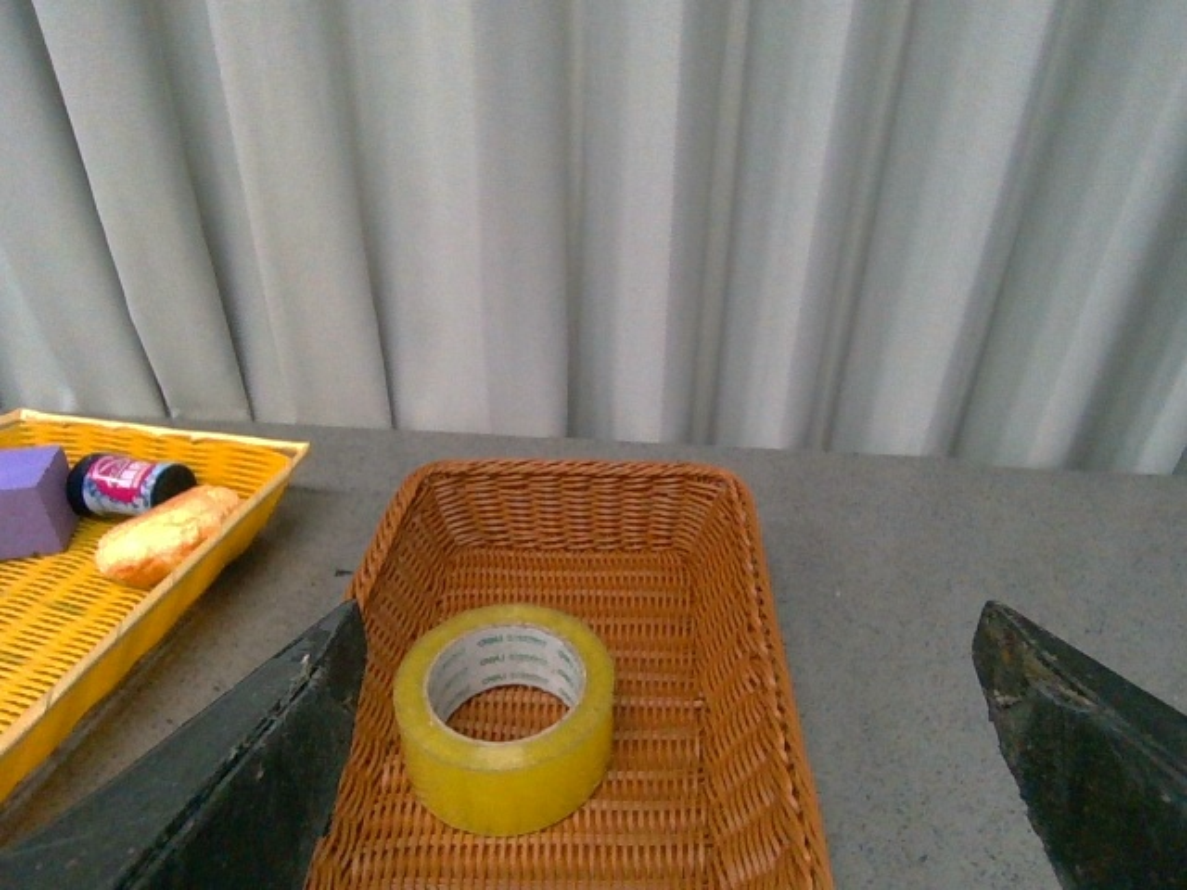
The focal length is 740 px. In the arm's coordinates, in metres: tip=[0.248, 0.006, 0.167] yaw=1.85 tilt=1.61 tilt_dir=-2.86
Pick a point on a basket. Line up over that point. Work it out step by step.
Basket: at (644, 551)
Going straight down, the gripper lands: below the picture
Error right in the picture ≈ 0.021 m
Error up in the picture ≈ 0.364 m
Picture right, in the arm's axes = (cos(yaw), sin(yaw)) = (cos(1.85), sin(1.85)) = (-0.276, 0.961)
Picture up, in the arm's axes = (-sin(yaw), cos(yaw)) = (-0.961, -0.276)
Move = error right · picture right + error up · picture up = 0.021 · (-0.276, 0.961) + 0.364 · (-0.961, -0.276) = (-0.356, -0.080) m
Goal = tip + move = (0.248, 0.006) + (-0.356, -0.080) = (-0.108, -0.074) m
Distance to move = √((-0.356)² + (-0.080)²) = 0.365 m
Lined up already (within 0.02 m)? 0.365 ≥ 0.02, so no
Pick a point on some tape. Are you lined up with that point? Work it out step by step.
Tape: at (496, 788)
Going straight down, the gripper lands: below the picture
Error right in the picture ≈ -0.056 m
Error up in the picture ≈ 0.141 m
Picture right, in the arm's axes = (cos(yaw), sin(yaw)) = (cos(1.85), sin(1.85)) = (-0.276, 0.961)
Picture up, in the arm's axes = (-sin(yaw), cos(yaw)) = (-0.961, -0.276)
Move = error right · picture right + error up · picture up = -0.056 · (-0.276, 0.961) + 0.141 · (-0.961, -0.276) = (-0.120, -0.093) m
Goal = tip + move = (0.248, 0.006) + (-0.120, -0.093) = (0.128, -0.087) m
Distance to move = √((-0.120)² + (-0.093)²) = 0.152 m
Lined up (within 0.02 m)? 0.152 ≥ 0.02, so no
